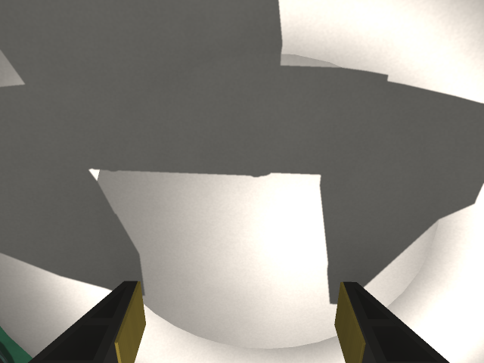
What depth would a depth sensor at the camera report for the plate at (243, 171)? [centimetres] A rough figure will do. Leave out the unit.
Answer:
11
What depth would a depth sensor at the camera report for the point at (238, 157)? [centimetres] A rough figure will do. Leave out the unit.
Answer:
10
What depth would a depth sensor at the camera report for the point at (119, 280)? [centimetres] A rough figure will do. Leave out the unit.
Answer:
13
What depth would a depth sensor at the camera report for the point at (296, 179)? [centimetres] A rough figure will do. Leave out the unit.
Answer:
11
